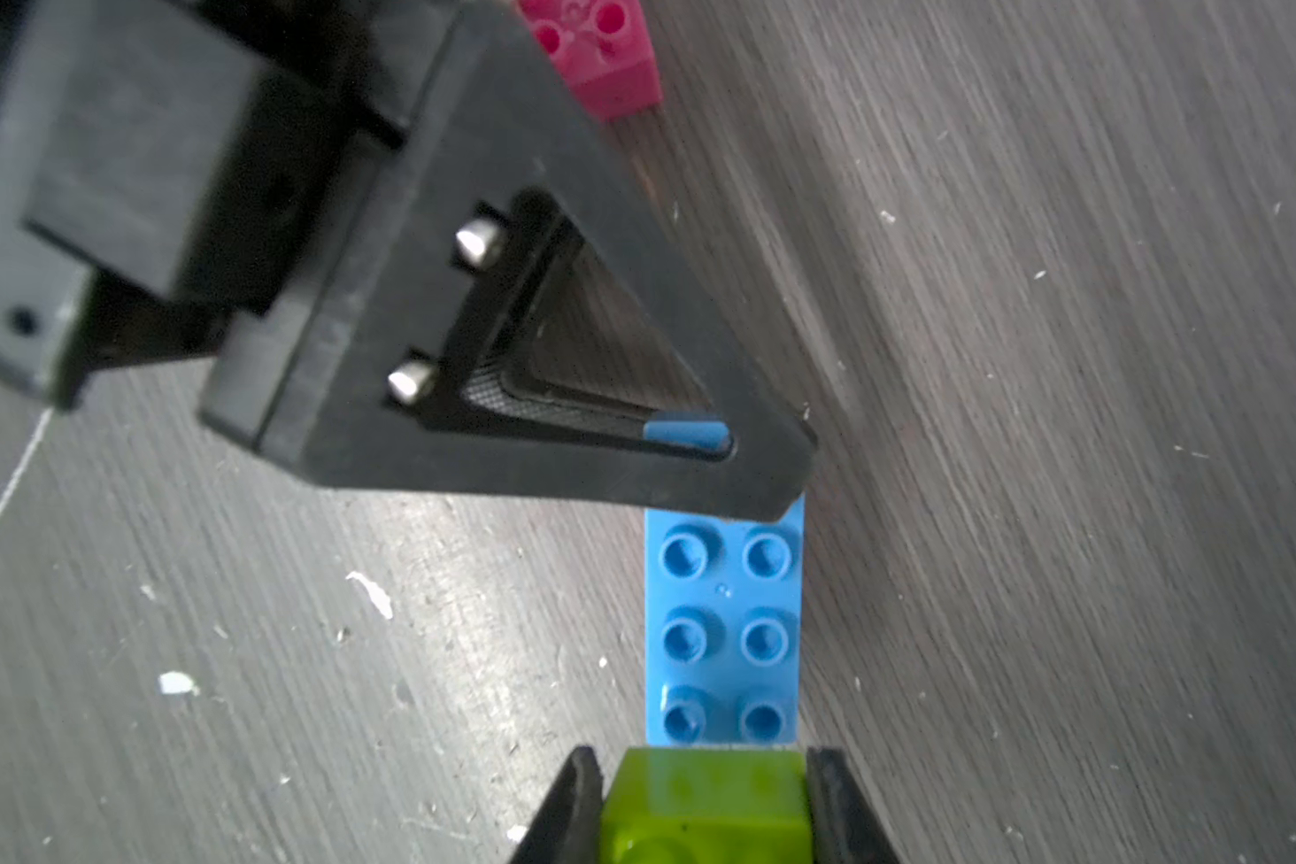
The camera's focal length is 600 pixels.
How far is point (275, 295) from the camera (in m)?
0.078
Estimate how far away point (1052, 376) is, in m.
0.155
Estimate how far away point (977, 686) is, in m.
0.156
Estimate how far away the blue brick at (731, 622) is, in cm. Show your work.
Actual size ≈ 3.1 cm
Edges: (645, 622), (799, 622)
Size in pixels = 799 - 645 = 154 px
Distance from the camera = focal length × actual size / size in pixels = 600 × 3.1 / 154 = 12.1 cm
